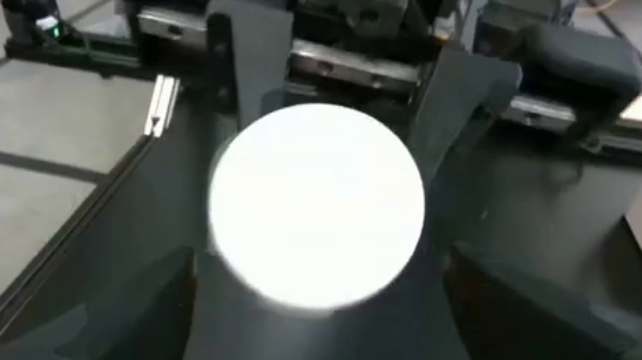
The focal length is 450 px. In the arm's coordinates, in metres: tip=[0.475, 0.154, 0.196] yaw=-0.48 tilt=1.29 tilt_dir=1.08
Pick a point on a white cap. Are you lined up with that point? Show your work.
White cap: at (315, 206)
Going straight down, the gripper lands at: (330, 269)
Offset right in the image ≈ -0.007 m
Offset up in the image ≈ -0.007 m, ignoring height (the point only appears above the landing spot because of the viewpoint)
Image right, in the arm's axes = (cos(yaw), sin(yaw)) = (cos(-0.48), sin(-0.48)) = (0.887, -0.462)
Image up, in the arm's axes = (-sin(yaw), cos(yaw)) = (0.462, 0.887)
Move = offset right × image right + offset up × image up = -0.007 × (0.887, -0.462) + (-0.007) × (0.462, 0.887) = (-0.009, -0.003) m
Target = tip + move = (0.475, 0.154) + (-0.009, -0.003) = (0.466, 0.151) m
Distance to move = √((-0.009)² + (-0.003)²) = 0.009 m
Lined up (within 0.02 m)? 0.009 < 0.02, so yes
